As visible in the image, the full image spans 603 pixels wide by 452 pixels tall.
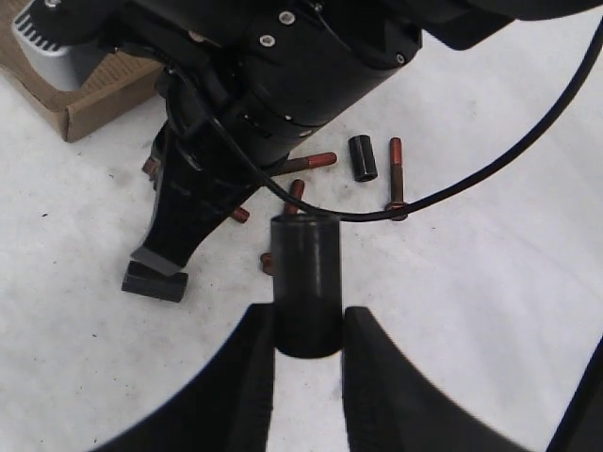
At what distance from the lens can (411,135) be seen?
401 millimetres

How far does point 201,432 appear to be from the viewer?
0.211 ft

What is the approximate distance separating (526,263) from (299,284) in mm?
350

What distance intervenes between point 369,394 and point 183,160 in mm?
149

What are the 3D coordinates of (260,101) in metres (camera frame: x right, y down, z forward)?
(-0.016, -0.040, 0.178)

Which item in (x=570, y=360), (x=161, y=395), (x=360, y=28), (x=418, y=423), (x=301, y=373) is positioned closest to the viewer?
(x=418, y=423)

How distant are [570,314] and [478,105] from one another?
204 millimetres

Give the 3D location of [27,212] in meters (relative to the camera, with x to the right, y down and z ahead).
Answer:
(-0.155, 0.004, 0.265)

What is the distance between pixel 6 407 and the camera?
0.23 m

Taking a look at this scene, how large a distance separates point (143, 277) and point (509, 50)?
1.437 feet

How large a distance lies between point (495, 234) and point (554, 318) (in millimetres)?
85

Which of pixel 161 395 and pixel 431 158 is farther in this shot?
pixel 431 158

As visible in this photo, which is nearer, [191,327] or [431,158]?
[191,327]

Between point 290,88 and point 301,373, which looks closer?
point 290,88

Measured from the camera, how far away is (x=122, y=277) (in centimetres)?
27.3

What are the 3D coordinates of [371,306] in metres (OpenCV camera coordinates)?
(0.049, 0.072, 0.331)

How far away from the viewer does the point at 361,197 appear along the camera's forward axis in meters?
0.36

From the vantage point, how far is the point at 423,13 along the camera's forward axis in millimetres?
141

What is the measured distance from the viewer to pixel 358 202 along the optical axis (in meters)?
0.36

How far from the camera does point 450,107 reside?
43.2 centimetres

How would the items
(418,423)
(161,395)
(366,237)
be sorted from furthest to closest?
(366,237)
(161,395)
(418,423)

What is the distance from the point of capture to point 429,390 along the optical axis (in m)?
0.08

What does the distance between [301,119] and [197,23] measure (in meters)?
0.05
